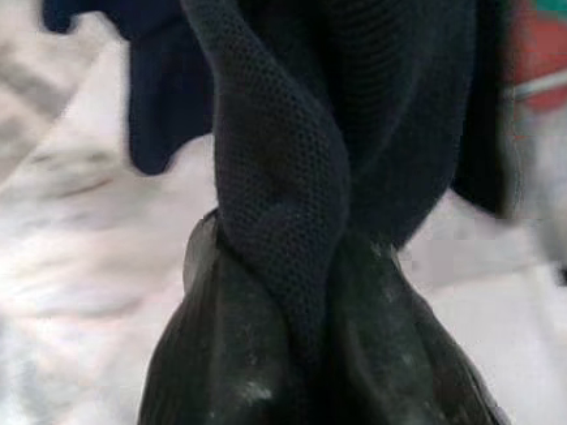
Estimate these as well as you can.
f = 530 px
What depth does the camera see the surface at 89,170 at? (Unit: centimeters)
It's 82.5cm away.
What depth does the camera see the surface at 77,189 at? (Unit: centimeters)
It's 80.4cm away.
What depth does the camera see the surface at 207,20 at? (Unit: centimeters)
It's 6.8cm away.
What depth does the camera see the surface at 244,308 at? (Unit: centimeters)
It's 6.1cm away.
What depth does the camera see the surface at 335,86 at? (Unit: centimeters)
It's 8.0cm away.
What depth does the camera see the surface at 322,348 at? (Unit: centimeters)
It's 6.4cm away.
